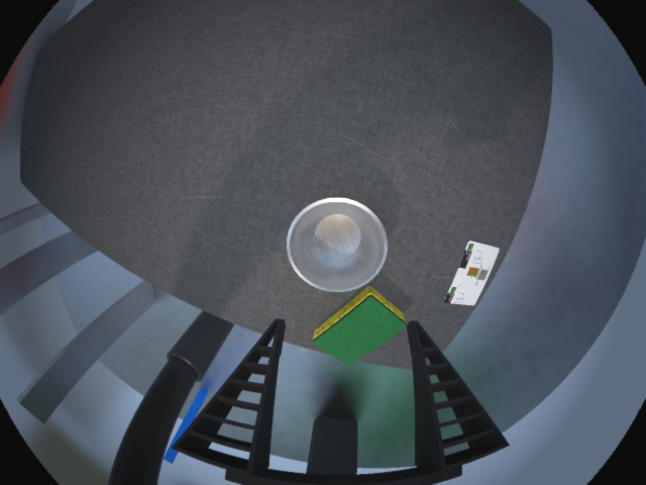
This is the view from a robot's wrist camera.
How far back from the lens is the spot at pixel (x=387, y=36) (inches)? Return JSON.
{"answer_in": 6.0}
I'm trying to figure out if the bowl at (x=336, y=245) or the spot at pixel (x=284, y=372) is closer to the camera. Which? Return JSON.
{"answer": "bowl at (x=336, y=245)"}
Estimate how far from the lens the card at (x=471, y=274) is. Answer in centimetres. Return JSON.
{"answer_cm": 23.2}
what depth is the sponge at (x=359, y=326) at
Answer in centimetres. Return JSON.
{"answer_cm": 24.3}
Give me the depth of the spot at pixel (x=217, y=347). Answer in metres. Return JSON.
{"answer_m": 0.418}
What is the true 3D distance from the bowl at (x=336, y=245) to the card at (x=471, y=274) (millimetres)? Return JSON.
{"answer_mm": 175}
